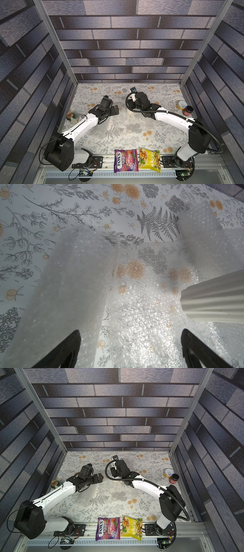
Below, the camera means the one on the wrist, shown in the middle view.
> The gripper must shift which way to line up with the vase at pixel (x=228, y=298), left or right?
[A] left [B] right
B
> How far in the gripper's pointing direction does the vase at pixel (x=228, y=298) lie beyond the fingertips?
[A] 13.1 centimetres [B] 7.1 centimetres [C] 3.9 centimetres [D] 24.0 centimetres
C
